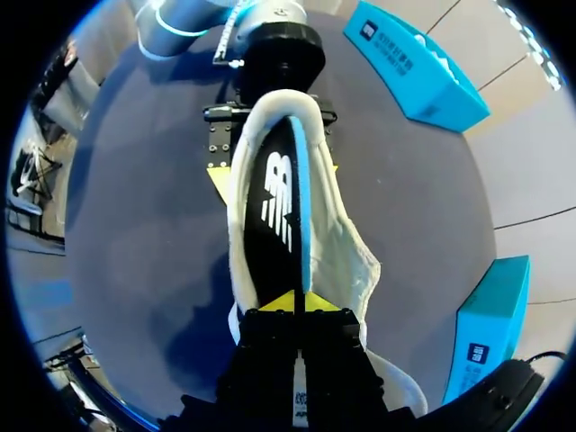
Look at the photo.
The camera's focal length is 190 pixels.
[INFO] depth of the surface at x=434, y=166: 29.2 centimeters
[INFO] farther item, the surface at x=389, y=250 vs the surface at x=245, y=161: the surface at x=389, y=250
[INFO] lens-to-surface at x=219, y=356 distance: 15.4 centimeters
[INFO] dist the black insole near x=275, y=207 to the surface at x=245, y=161: 3.7 centimeters
[INFO] the black insole near x=275, y=207 depth value: 10.5 centimeters
[INFO] the surface at x=299, y=206 depth estimate: 9.6 centimeters
